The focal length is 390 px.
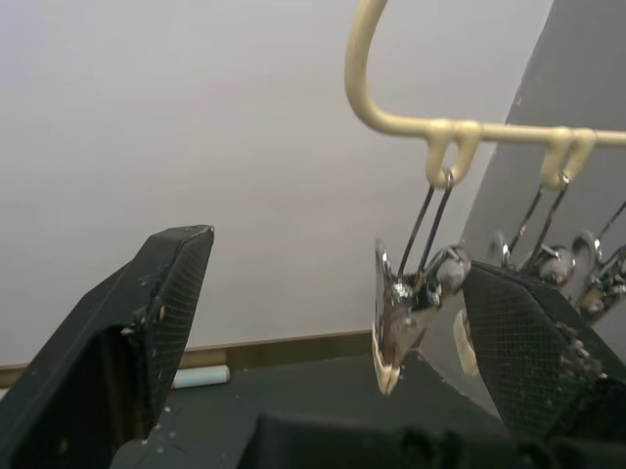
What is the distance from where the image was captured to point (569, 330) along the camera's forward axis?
0.068 meters

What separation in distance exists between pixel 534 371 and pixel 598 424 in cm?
1.2

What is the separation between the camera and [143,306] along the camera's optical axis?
0.064 meters

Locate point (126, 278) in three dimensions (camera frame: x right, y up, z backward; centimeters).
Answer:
(-3.3, -0.7, -7.0)

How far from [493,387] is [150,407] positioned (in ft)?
0.239

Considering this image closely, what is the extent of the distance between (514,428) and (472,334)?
24 millimetres

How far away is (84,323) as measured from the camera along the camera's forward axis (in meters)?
0.061

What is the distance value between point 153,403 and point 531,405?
71 millimetres

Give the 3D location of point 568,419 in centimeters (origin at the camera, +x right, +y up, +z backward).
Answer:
(4.4, -3.1, -6.5)

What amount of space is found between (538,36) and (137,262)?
96.7 centimetres

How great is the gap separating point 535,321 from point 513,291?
10 mm

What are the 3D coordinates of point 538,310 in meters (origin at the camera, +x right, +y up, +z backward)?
(0.044, -0.014, -0.074)

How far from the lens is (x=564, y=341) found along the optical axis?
0.219 ft

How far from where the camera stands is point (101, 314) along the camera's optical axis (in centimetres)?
6.2

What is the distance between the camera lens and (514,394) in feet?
0.256

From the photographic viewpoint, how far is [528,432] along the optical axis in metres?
0.072

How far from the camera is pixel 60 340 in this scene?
2.37 inches

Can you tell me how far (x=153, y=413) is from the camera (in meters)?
0.072
